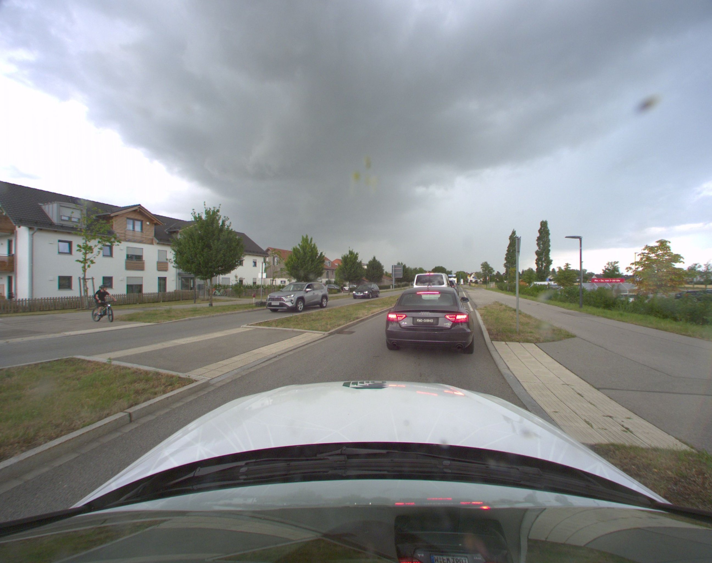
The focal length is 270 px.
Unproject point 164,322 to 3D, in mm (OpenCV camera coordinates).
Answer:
(-8209, 1763, 11149)

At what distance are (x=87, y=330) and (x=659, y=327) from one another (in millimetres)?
19161

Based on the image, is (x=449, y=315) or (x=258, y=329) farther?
(x=258, y=329)

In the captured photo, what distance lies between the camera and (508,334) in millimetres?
7018

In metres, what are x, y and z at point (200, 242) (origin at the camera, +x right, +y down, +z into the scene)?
(-10.27, -2.35, 17.08)

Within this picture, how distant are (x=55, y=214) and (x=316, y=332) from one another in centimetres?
2770

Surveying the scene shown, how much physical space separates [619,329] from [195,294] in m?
32.5

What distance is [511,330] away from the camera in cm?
739

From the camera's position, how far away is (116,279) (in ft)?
82.2

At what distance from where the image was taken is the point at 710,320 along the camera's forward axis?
9.92m

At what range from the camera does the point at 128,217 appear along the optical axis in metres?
26.0

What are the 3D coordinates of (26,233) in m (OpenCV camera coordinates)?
(-3.31, -0.45, 2.64)

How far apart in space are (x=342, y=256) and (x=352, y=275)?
345cm

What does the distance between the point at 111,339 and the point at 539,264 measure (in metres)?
80.5

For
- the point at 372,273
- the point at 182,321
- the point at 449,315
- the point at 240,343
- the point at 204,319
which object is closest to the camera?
the point at 449,315

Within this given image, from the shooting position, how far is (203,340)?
23.2 feet

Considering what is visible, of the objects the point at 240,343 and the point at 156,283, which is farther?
the point at 156,283

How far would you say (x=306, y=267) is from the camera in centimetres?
2771

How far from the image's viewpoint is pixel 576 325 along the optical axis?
876cm

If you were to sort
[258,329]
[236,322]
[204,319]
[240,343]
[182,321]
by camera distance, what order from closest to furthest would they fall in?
[240,343]
[258,329]
[236,322]
[182,321]
[204,319]

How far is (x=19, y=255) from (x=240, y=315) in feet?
71.8

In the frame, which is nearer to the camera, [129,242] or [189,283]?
[129,242]

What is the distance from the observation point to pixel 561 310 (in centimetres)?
1387
